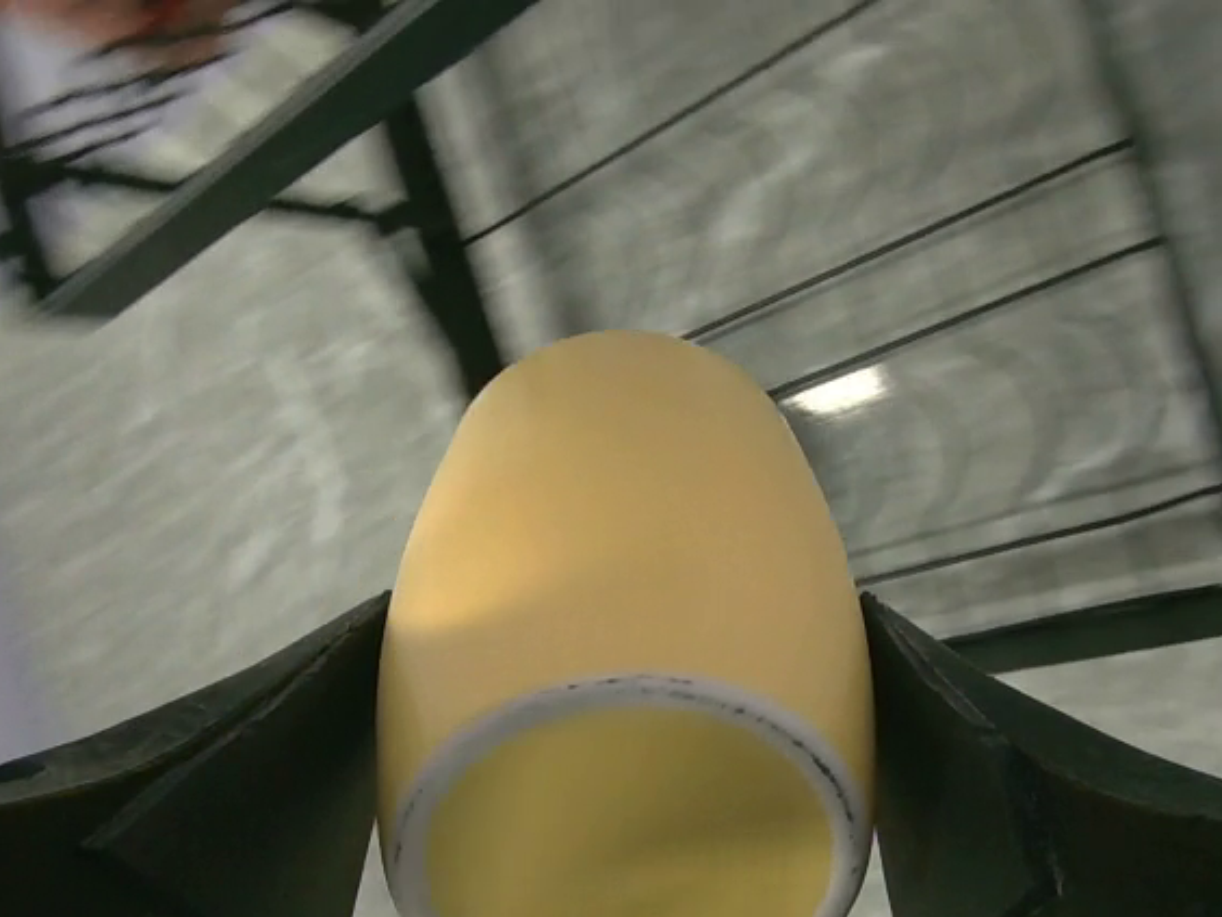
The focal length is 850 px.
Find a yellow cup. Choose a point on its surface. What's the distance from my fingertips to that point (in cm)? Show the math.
Where the fingertips would meet: at (625, 621), depth ~ 14.9 cm
Yellow cup: at (627, 742), depth ~ 9.5 cm
Ahead = object depth - fingertip depth = 9.5 - 14.9 = -5.4 cm
Right of the fingertips ~ 0.2 cm
Down from the fingertips ~ 0.7 cm
Total distance = sqrt(ahead**2 + right**2 + down**2) = sqrt((-5.4)**2 + 0.2**2 + 0.7**2) = 5.4 cm
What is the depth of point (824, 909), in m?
0.108
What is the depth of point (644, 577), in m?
0.103
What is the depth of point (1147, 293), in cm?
31.7
